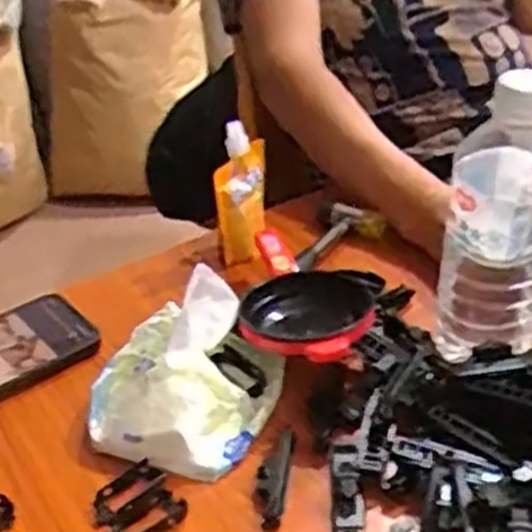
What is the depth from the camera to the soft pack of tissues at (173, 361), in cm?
57.0
